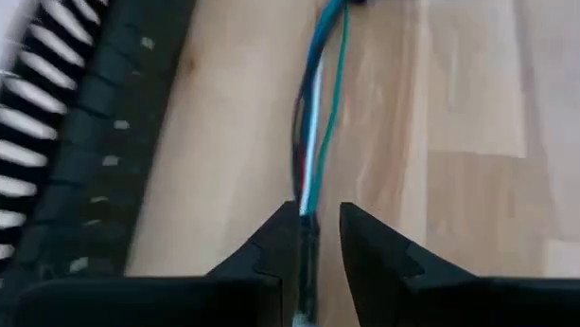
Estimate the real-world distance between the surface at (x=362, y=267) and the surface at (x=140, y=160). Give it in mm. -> 118
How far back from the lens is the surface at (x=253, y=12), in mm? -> 180
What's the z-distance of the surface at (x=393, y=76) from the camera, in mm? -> 159
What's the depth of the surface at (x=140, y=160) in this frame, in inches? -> 5.8
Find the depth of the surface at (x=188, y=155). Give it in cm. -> 15.8
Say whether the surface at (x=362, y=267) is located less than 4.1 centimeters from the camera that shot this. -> No
